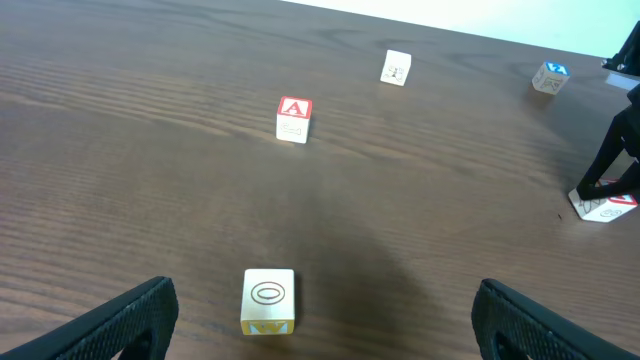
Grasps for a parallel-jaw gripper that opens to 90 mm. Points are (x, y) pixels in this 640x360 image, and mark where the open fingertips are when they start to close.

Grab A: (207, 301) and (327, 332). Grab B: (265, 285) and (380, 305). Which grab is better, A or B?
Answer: A

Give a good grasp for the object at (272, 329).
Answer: [[226, 308], [308, 307]]

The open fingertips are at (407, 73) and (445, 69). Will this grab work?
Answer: No

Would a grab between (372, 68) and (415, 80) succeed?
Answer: Yes

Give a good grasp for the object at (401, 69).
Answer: [[373, 69], [414, 80]]

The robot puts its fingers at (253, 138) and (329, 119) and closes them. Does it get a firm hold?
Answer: Yes

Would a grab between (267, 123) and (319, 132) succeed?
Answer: Yes

